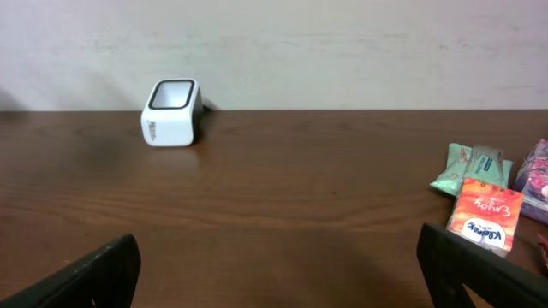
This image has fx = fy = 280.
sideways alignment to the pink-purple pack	right: 0.293 metres
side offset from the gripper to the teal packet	right: 0.248 metres
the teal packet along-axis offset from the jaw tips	0.236 metres
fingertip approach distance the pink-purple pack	0.195 metres
